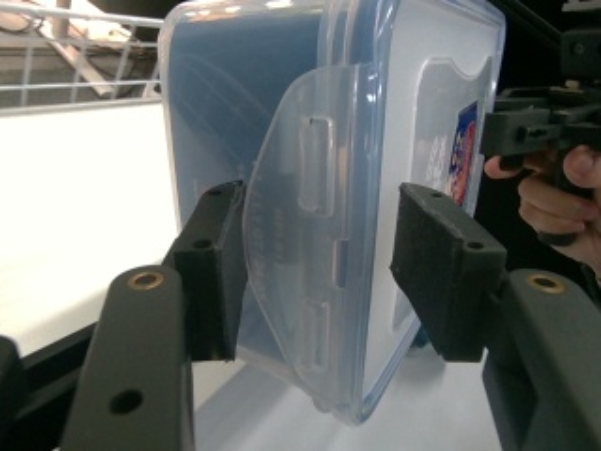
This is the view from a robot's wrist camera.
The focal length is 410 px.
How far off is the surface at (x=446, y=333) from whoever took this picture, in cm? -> approx. 8.9 cm
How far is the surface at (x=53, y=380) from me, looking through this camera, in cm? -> approx. 7.2 cm
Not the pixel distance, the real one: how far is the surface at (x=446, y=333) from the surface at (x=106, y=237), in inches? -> approx. 15.3 in
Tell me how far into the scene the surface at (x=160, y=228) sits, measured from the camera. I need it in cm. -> approx. 44.6 cm
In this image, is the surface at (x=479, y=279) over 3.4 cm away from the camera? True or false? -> true
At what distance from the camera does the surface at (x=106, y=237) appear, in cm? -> approx. 40.4 cm
